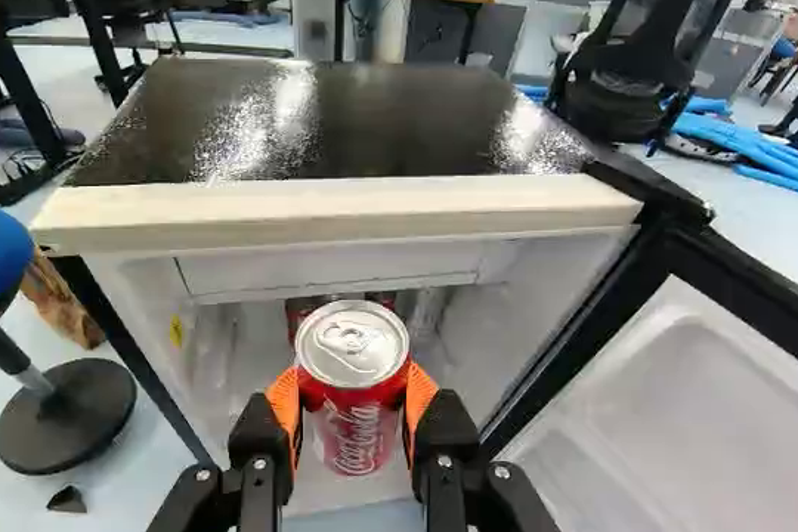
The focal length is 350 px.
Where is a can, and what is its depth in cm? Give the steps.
Pixel: (353, 359)
Edges: (300, 387), (404, 387)
Apparent size = 404 - 300 = 104 px
Physical size ≈ 4.8 cm
Depth = focal length · physical size / apparent size = 350 · 4.8 / 104 = 16.2 cm
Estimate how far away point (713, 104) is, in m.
2.523
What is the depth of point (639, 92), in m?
1.437
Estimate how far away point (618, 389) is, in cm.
29.2
